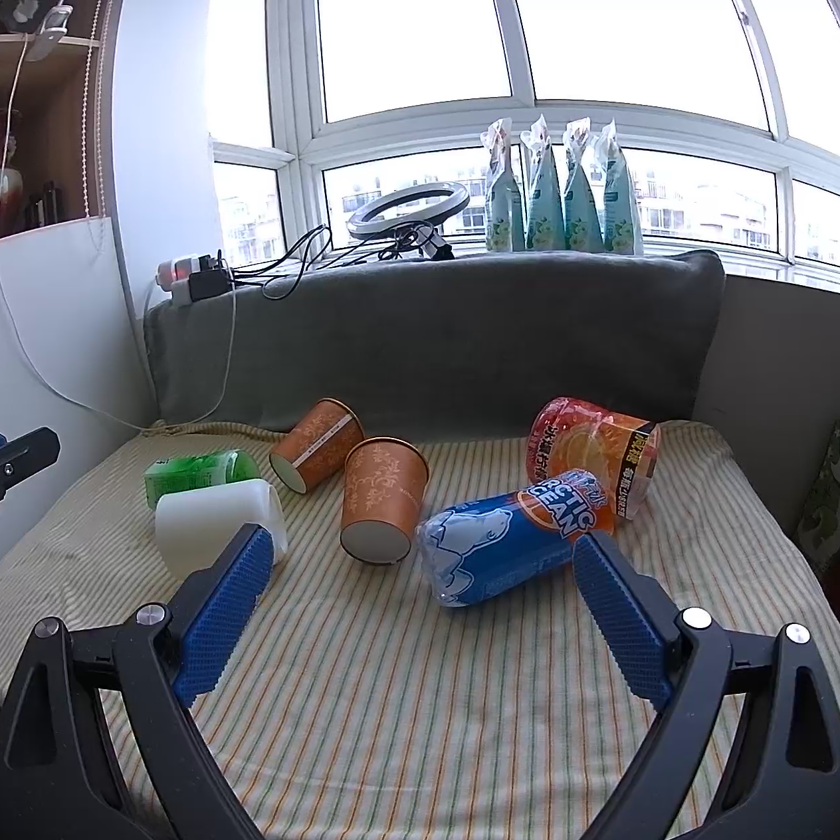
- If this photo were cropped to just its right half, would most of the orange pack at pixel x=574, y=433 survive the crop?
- Yes.
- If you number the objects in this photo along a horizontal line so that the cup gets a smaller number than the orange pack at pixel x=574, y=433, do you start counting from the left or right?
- Left.
